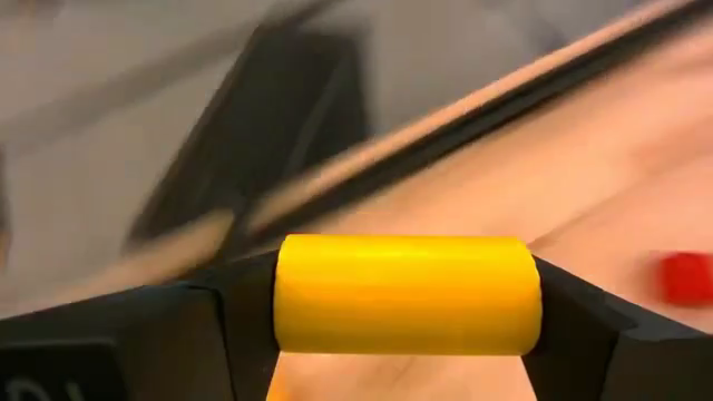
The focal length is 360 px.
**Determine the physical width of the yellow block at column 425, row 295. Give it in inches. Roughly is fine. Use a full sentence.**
A gripper closing on the yellow block at column 425, row 295 needs an opening of about 1 inch.

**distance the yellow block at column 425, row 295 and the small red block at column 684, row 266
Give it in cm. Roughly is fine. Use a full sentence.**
The yellow block at column 425, row 295 and the small red block at column 684, row 266 are 25 centimetres apart.

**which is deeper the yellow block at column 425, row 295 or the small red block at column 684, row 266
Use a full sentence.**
Checking the yellow block at column 425, row 295 against the small red block at column 684, row 266, the farther from the camera turns out to be the small red block.

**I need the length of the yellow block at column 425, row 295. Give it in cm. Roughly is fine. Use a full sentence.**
Based on the photo, the length of the yellow block at column 425, row 295 is estimated at 6 centimetres.

